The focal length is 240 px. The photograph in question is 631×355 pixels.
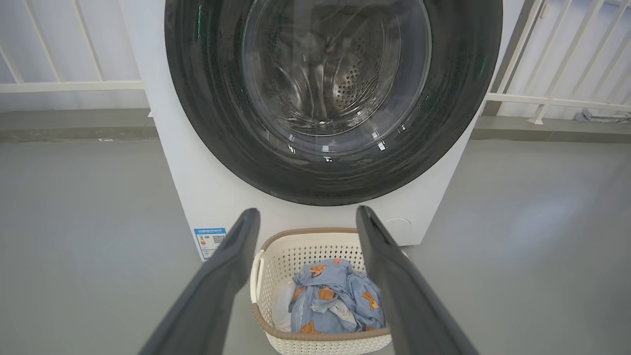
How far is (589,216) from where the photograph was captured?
0.854 meters

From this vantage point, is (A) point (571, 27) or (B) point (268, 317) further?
(A) point (571, 27)

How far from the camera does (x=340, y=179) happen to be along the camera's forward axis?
461mm

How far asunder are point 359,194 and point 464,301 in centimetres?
37.2

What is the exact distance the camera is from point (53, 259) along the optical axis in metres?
0.580

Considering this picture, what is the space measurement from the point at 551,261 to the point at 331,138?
742 millimetres

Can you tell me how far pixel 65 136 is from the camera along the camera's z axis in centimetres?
111.0

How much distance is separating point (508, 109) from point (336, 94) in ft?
5.318

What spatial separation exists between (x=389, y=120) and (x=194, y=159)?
363 millimetres

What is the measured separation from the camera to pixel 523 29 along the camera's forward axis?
121.2 centimetres

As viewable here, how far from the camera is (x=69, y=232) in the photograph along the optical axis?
65.5 cm

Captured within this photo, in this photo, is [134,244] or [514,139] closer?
[134,244]

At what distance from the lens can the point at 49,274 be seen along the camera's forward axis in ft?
1.788

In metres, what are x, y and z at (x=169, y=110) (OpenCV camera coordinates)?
(-0.229, -0.099, 0.382)

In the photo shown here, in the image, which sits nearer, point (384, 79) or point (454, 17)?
point (454, 17)

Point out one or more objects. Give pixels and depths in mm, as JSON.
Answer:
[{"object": "basket", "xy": [296, 246], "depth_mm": 552}, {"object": "door", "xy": [207, 99], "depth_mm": 359}]

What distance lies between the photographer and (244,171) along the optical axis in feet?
1.399

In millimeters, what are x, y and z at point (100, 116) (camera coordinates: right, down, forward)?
(-1104, -293, 1223)
